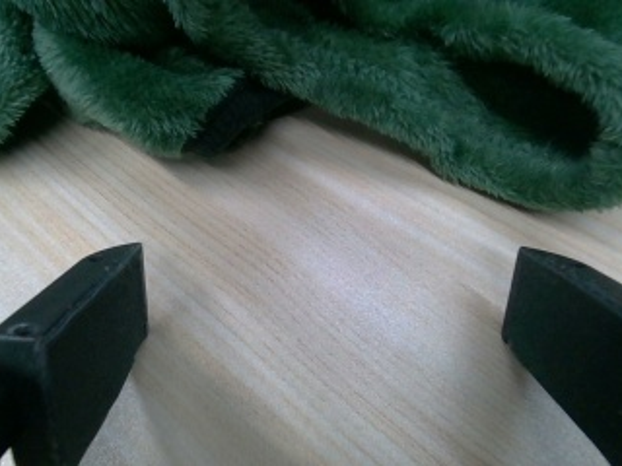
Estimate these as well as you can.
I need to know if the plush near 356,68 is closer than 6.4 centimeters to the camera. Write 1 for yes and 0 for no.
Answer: 0
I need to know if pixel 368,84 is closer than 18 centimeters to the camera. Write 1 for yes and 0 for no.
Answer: 1
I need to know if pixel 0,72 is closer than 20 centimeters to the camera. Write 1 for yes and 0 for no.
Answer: 1
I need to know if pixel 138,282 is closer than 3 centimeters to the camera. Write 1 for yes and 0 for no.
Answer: 0
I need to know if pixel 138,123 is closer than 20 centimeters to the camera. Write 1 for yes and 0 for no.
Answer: 1
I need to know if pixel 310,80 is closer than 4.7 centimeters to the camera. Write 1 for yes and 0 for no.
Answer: 0
